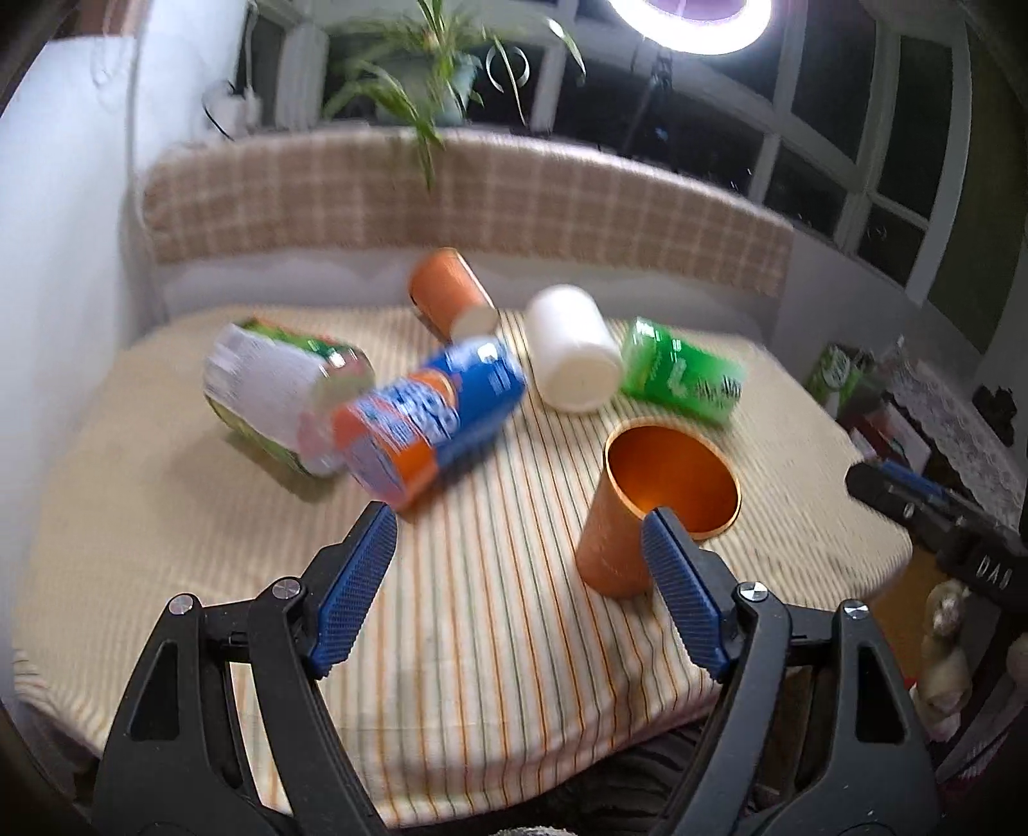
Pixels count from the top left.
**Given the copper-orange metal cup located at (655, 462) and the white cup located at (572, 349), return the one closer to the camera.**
The copper-orange metal cup

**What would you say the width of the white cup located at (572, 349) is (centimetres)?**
6.7 cm

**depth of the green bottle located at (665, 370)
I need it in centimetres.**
32.3 cm

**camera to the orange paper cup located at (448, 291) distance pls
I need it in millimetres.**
346 mm

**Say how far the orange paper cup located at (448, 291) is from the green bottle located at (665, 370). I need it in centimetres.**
20.5 cm

